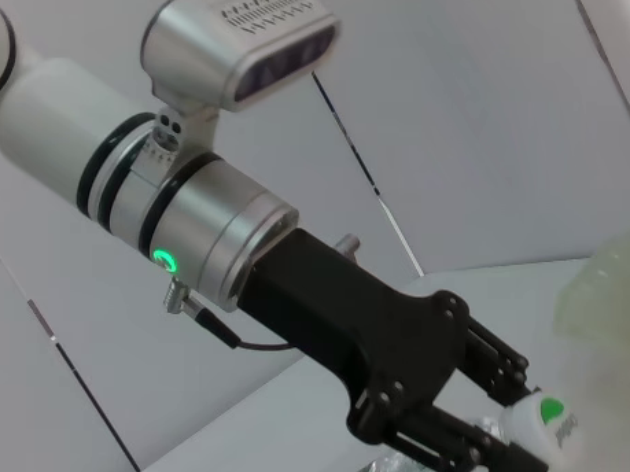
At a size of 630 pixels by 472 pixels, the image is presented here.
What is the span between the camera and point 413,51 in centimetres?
82.9

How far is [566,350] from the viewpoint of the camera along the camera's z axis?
0.604 m

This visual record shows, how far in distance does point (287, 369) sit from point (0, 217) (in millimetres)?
345

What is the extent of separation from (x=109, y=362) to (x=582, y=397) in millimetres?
537

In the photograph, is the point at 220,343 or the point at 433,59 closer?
the point at 433,59

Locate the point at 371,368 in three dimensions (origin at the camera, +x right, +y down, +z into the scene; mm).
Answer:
(24, 56, 346)

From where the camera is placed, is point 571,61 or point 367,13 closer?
point 571,61

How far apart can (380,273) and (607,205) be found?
0.351m

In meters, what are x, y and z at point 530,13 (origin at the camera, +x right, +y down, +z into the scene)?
(0.176, -0.182, 0.681)

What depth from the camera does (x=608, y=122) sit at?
67.3 centimetres

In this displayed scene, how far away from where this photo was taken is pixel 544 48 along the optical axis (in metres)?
0.688

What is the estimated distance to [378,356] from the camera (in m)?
0.350

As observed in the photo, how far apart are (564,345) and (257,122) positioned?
48.2 cm

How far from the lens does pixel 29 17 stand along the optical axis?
873 mm

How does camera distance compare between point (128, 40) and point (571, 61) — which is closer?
point (571, 61)

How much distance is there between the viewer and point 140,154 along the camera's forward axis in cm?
36.5

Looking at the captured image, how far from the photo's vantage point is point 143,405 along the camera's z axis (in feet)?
2.966

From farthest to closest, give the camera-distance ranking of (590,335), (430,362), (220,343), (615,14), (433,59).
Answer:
(220,343)
(433,59)
(615,14)
(590,335)
(430,362)

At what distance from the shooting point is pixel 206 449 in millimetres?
825

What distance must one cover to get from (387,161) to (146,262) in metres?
0.298

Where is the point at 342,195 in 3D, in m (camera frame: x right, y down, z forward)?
(0.033, -0.049, 1.001)

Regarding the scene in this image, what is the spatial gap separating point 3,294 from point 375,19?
46.7cm

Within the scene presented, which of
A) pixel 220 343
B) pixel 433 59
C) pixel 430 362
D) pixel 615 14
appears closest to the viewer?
pixel 430 362
